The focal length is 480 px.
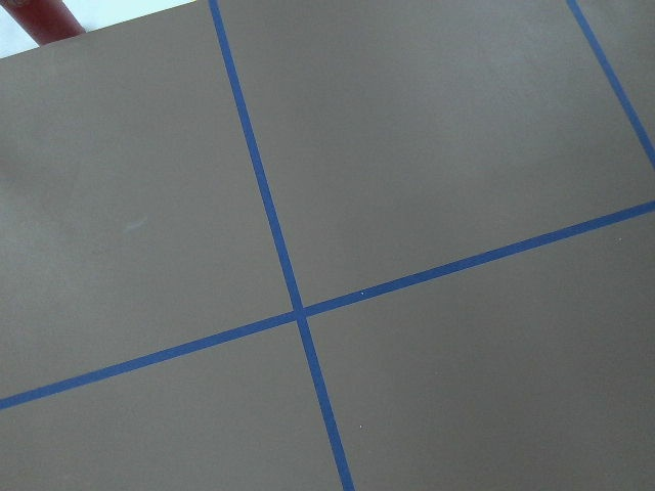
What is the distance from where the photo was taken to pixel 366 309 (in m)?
0.473

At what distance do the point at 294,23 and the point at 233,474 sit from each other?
1.608ft

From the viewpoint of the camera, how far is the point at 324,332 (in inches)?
18.47

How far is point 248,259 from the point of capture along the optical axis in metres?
0.491

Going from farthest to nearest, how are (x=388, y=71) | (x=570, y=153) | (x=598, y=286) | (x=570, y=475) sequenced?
1. (x=388, y=71)
2. (x=570, y=153)
3. (x=598, y=286)
4. (x=570, y=475)

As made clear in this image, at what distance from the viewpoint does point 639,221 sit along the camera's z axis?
0.481 meters

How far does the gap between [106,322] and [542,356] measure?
43.0cm

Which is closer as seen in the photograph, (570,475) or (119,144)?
(570,475)

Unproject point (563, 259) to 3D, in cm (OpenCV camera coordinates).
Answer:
(23.5, 1.1, 47.5)

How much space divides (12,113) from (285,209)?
1.118 ft

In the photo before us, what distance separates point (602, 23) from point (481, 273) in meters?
0.329

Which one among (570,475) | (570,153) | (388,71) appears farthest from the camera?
(388,71)

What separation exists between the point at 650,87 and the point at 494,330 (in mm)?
323

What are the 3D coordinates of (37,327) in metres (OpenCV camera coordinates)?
(-0.296, 0.081, 0.484)

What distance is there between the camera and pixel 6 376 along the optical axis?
47.3cm

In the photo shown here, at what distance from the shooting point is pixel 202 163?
1.705 ft

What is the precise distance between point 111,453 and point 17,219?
0.881 ft

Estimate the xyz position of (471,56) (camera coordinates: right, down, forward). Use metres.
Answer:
(0.161, -0.216, 0.535)

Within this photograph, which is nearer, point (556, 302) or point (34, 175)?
point (556, 302)

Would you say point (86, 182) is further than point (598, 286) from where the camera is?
Yes

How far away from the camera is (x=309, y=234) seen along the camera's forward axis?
494mm

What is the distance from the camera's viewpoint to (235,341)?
47.1 centimetres

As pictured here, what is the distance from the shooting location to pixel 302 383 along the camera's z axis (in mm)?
459
